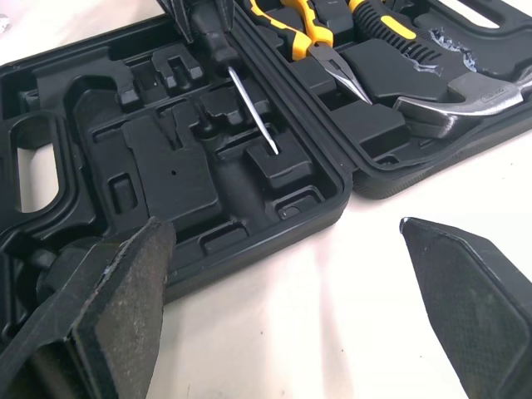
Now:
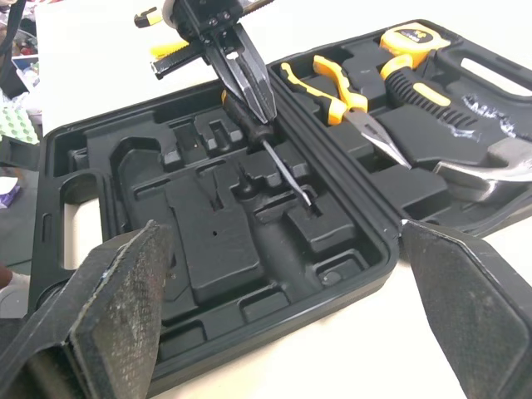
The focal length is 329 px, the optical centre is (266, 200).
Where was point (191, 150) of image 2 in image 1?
[150, 88]
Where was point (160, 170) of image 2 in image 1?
[117, 111]
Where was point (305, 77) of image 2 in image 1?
[271, 10]
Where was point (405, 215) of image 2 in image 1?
[361, 151]
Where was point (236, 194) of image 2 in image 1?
[196, 133]
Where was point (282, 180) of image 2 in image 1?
[243, 118]
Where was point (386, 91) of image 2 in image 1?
[353, 24]
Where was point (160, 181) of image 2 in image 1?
[119, 123]
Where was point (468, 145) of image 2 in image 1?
[429, 80]
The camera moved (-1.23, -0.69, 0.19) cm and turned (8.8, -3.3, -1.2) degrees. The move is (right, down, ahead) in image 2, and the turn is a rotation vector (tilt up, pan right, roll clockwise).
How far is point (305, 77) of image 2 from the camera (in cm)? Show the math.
In image 1: (271, 10)
Lens distortion: small
Without the rotation = (271, 10) rotated by (-8.8, 3.3, 1.2) degrees = (292, 72)
Shift in x = 292 - 305 = -13 px
Pixels from centre = 292 - 266 = 26 px
Depth = (focal length · move right - pixels from centre · move ahead) / shift = (329 · (-1.23) - 26 · 0.19) / (-13) = (-404.67 - 4.94) / (-13) = -409.61 / (-13) = 31.5 cm
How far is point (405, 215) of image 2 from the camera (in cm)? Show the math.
In image 1: (361, 151)
Lens distortion: small
Without the rotation = (361, 151) rotated by (-8.8, 3.3, 1.2) degrees = (381, 204)
Shift in x = 381 - 405 = -24 px
Pixels from centre = 381 - 266 = 115 px
Depth = (focal length · move right - pixels from centre · move ahead) / shift = (329 · (-1.23) - 115 · 0.19) / (-24) = (-404.67 - 21.85) / (-24) = -426.52 / (-24) = 17.8 cm
